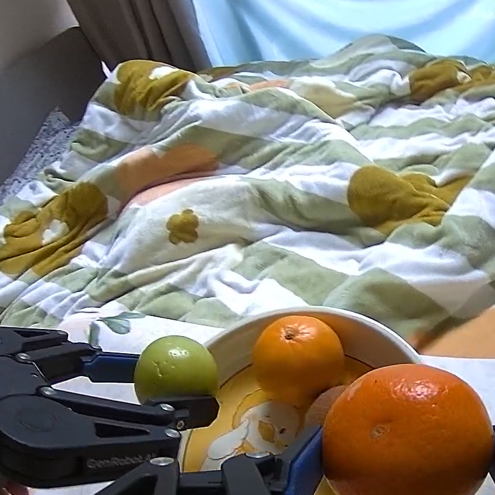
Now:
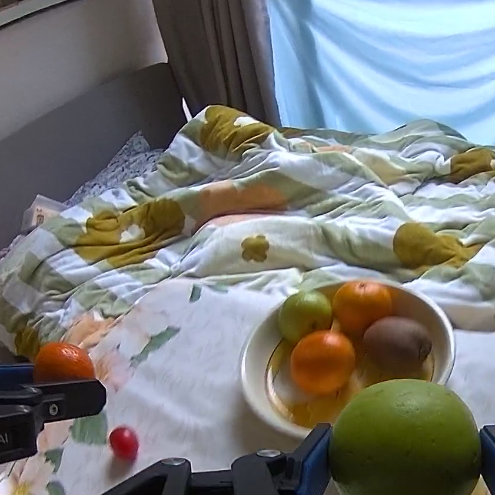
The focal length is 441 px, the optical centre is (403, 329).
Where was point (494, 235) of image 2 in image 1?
[474, 169]
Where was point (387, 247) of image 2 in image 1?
[341, 202]
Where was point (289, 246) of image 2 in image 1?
[222, 218]
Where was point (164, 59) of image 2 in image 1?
[74, 23]
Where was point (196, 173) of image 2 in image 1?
[115, 143]
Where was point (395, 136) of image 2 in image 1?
[340, 58]
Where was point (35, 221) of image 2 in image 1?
out of view
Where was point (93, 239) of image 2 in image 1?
[14, 248]
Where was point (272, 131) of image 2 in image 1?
[192, 78]
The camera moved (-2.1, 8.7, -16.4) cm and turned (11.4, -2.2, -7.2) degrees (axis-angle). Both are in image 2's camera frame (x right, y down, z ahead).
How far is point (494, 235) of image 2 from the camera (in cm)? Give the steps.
In image 1: (474, 169)
Lens distortion: too large to triangulate
Depth ≈ 86.7 cm
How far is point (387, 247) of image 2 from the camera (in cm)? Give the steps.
In image 1: (341, 202)
Lens distortion: too large to triangulate
Depth ≈ 82.0 cm
